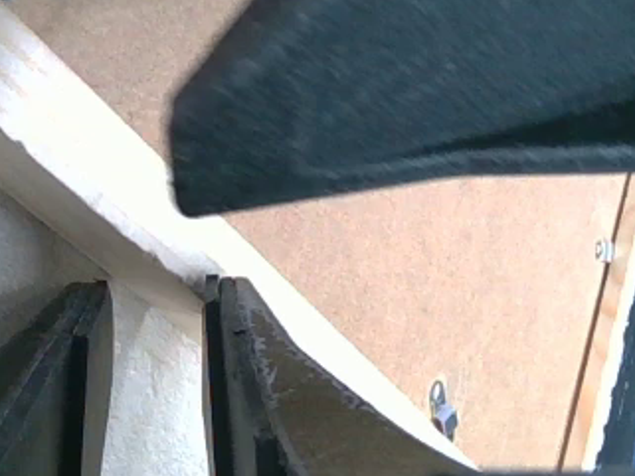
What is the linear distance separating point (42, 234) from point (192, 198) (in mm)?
70

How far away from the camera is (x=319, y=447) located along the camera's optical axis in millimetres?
79

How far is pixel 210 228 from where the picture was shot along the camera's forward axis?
0.147m

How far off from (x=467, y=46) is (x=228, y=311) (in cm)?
6.1

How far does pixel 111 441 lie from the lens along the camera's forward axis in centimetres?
15.8

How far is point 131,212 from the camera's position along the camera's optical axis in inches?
5.14

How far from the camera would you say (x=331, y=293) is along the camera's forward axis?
0.202 metres

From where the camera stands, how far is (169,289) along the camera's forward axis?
0.488 feet

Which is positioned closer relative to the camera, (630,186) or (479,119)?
(479,119)

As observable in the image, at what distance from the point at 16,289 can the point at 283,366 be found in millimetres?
56

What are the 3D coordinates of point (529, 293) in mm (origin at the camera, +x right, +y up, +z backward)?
(71, -18, -305)

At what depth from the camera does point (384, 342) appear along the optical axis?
0.226m

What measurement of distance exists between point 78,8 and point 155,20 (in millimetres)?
18

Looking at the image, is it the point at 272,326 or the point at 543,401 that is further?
the point at 543,401

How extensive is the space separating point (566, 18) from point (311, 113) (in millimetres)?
25

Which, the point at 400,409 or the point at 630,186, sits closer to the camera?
the point at 400,409

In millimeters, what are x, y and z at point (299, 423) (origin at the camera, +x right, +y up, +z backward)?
(-2, -18, -86)

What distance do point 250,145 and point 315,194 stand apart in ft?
0.033

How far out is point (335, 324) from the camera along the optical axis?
206mm

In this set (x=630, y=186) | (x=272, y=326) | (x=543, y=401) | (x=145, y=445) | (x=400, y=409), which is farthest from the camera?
(x=630, y=186)

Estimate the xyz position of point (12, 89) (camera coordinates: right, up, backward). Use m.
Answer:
(-0.041, 0.020, -0.109)

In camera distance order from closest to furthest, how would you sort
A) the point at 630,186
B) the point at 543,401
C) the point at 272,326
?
the point at 272,326
the point at 543,401
the point at 630,186

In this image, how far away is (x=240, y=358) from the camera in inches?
4.18
